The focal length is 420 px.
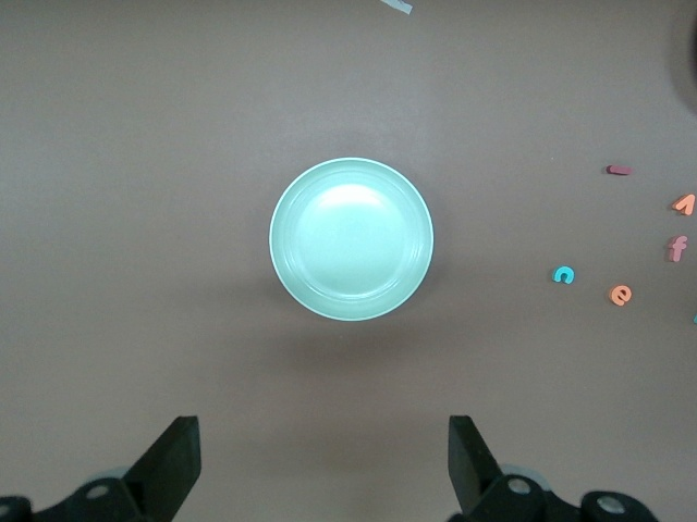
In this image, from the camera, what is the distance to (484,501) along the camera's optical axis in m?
0.10

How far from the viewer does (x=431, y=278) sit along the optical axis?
54.1 centimetres

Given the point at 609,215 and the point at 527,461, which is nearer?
the point at 609,215

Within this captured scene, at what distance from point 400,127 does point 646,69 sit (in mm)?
304

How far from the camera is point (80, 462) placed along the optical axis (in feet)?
1.89

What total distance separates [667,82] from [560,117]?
0.437 ft

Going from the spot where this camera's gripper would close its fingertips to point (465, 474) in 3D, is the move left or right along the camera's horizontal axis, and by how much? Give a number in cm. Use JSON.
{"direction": "right", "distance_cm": 4.5}

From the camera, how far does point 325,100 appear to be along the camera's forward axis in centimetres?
50.6

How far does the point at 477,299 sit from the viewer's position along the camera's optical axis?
1.789 ft

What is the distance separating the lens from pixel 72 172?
516 mm

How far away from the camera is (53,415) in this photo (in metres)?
0.56

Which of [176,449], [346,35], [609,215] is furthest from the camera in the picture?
[609,215]

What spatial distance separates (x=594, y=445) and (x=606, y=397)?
0.234 feet

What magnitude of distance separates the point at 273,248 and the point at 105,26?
326 millimetres

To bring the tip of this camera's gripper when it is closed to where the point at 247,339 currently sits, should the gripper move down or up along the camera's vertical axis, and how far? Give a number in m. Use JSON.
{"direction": "down", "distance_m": 0.035}

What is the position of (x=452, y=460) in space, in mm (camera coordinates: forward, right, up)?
(144, 35, -67)

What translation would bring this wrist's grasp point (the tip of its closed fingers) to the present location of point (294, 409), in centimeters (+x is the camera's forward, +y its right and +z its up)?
(40.2, -6.7, -13.1)

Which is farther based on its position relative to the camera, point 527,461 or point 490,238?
point 527,461

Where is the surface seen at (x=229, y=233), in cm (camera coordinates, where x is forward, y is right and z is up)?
(52.9, -15.4, 4.1)

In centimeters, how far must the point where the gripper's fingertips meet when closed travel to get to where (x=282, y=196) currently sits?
36.8

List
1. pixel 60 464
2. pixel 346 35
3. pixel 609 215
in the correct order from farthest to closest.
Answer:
pixel 60 464 → pixel 609 215 → pixel 346 35

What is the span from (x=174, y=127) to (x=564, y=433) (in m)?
0.65

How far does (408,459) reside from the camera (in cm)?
57.9

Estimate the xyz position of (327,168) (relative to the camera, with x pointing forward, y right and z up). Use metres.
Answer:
(0.498, -0.029, 0.115)

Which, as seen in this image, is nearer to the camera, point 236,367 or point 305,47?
point 305,47

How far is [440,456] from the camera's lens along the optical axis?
579 mm

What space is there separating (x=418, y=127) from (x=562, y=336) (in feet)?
1.08
